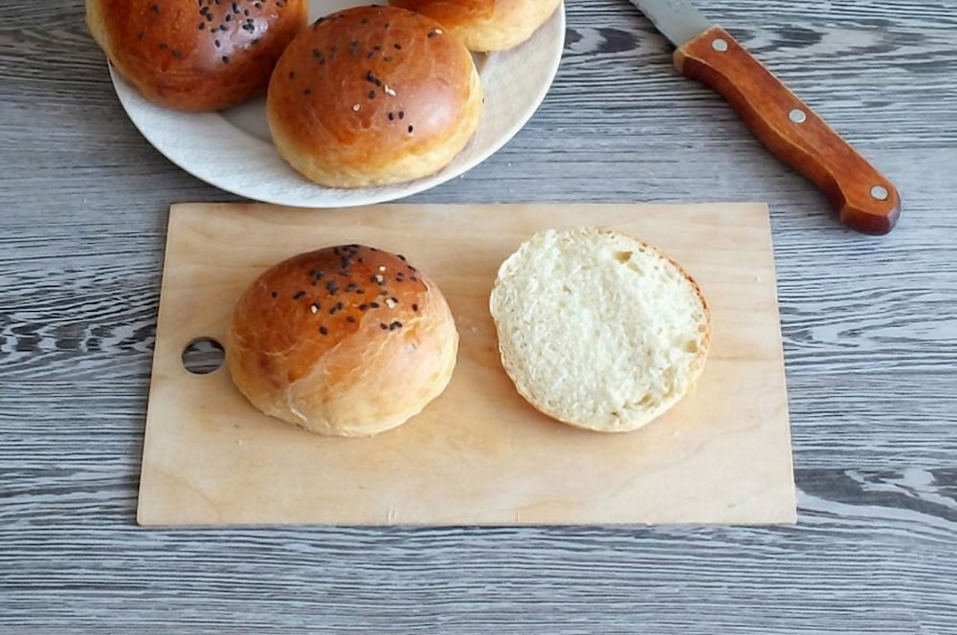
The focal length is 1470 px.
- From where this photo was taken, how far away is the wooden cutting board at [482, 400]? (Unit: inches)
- 23.8 in, roughly.
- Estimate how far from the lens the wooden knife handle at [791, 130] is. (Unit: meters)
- Around 0.655 m.
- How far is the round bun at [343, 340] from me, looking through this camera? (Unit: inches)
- It's about 22.5 in away.
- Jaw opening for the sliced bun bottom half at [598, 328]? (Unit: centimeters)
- Close to 9.1 cm.
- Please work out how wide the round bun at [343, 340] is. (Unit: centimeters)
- I'd estimate 9.1 cm.
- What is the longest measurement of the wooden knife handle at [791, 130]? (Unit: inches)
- It comes to about 4.8 in.
